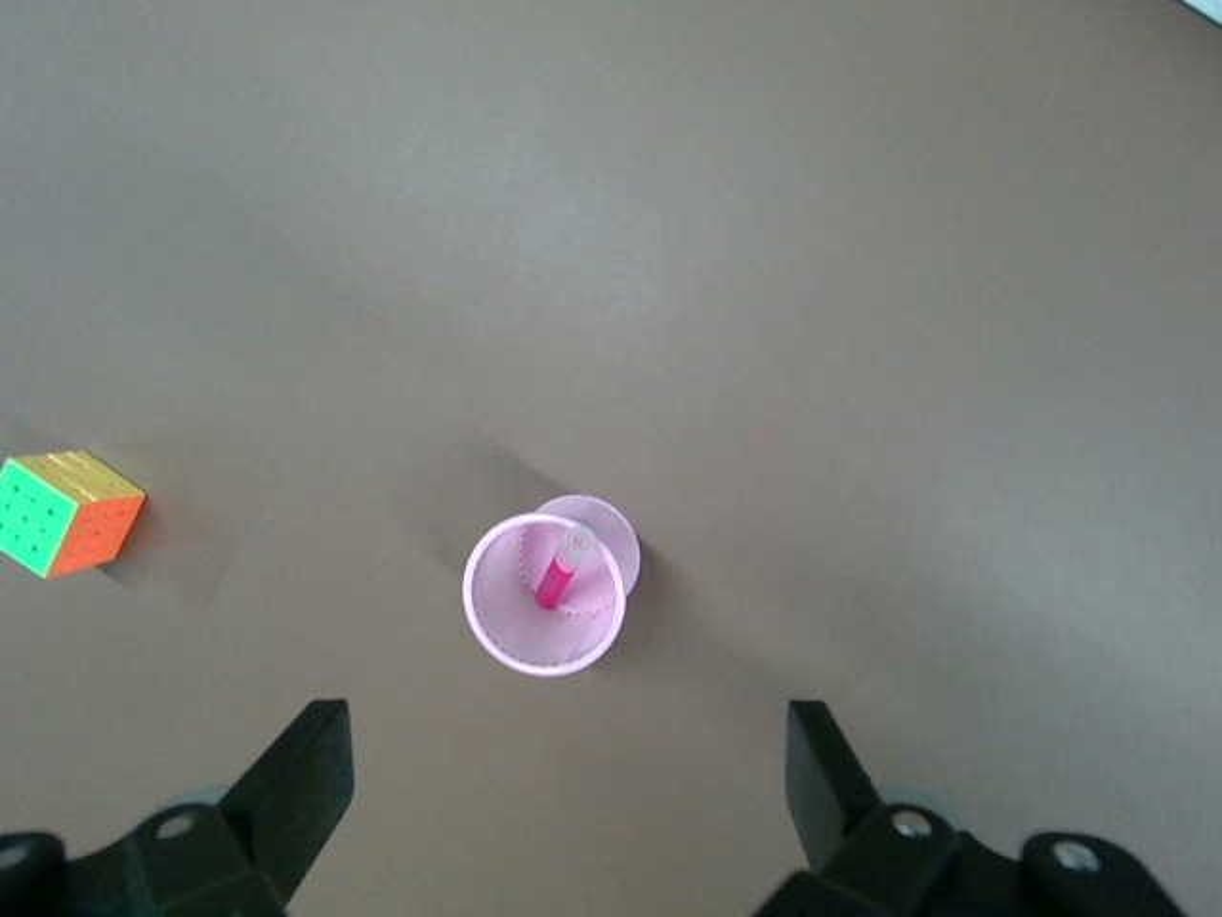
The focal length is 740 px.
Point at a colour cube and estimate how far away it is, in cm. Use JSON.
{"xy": [71, 512], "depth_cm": 47.8}
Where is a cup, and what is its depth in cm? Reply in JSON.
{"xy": [499, 616], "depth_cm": 43.4}
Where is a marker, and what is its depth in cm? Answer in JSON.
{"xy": [556, 575], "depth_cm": 42.0}
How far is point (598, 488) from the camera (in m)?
0.485
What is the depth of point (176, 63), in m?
0.496
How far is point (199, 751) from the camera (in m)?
0.553
